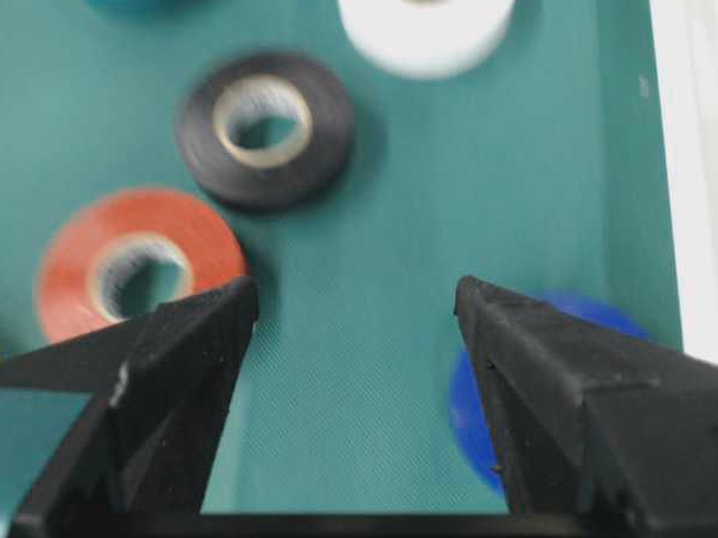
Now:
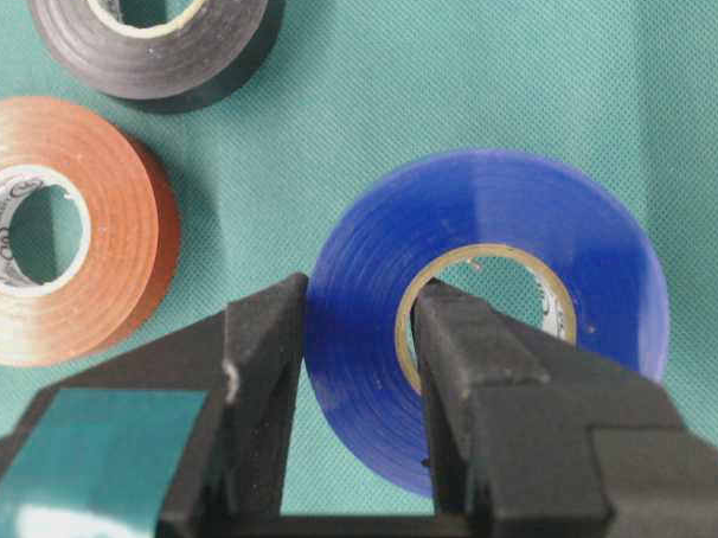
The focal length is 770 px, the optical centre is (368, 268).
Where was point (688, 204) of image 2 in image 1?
[638, 320]
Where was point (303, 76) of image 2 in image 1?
[359, 201]
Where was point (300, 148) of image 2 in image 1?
[350, 250]
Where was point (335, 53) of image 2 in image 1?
[384, 188]
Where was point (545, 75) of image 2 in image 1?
[536, 218]
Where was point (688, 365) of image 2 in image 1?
hidden
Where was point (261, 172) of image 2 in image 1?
[319, 264]
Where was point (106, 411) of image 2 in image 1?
on the gripper
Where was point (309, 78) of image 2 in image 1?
[363, 203]
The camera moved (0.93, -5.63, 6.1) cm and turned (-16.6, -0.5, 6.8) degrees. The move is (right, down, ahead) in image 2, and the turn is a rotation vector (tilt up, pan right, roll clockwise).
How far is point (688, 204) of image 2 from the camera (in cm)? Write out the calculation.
In image 1: (638, 320)
Lens distortion: small
With the camera's turn undone = (638, 320) rotated by (16.6, 0.5, -6.8) degrees = (644, 60)
Disparity in y = 60 - 204 = -144 px
Pixels from centre = 60 - 268 = -208 px
Depth = (focal length * move down - pixels from centre * move ahead) / disparity = (770 * (-5.63) - (-208) * 6.1) / (-144) = (-4335.1 - (-1268.8)) / (-144) = -3066.3 / (-144) = 21.3 cm
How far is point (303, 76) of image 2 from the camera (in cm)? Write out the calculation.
In image 1: (359, 201)
Lens distortion: small
With the camera's turn undone = (359, 201) rotated by (16.6, 0.5, -6.8) degrees = (343, -35)
Disparity in y = -35 - 76 = -111 px
Pixels from centre = -35 - 268 = -303 px
Depth = (focal length * move down - pixels from centre * move ahead) / disparity = (770 * (-5.63) - (-303) * 6.1) / (-111) = (-4335.1 - (-1848.3)) / (-111) = -2486.8 / (-111) = 22.4 cm
